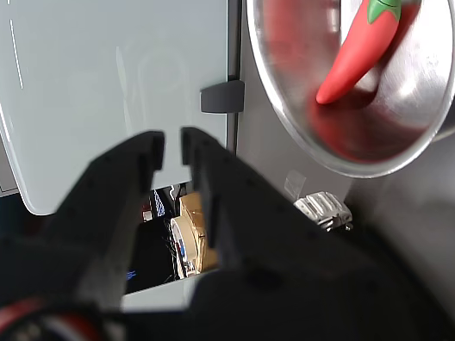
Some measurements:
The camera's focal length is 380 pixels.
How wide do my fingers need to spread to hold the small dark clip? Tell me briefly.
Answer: That'd be about 4.8 centimeters.
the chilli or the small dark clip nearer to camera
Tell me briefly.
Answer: The chilli is nearer the lens.
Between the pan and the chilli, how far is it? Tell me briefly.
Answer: ~8.8 centimeters
